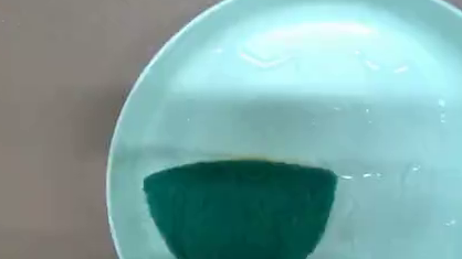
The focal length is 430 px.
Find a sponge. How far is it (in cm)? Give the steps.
Location: (240, 223)
Edge pixels: (163, 238), (324, 230)
Size in pixels = sqrt((324 - 163)**2 + (238 - 230)**2) = 161 px
Actual size ~ 5.0 cm
Depth = focal length * actual size / size in pixels = 430 * 5.0 / 161 = 13.4 cm
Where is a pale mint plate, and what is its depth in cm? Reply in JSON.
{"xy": [433, 168], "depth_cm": 18.9}
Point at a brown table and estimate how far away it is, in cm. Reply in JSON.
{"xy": [14, 256], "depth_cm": 20.8}
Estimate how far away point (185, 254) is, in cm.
12.7
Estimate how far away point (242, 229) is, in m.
0.128
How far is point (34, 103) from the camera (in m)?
0.191
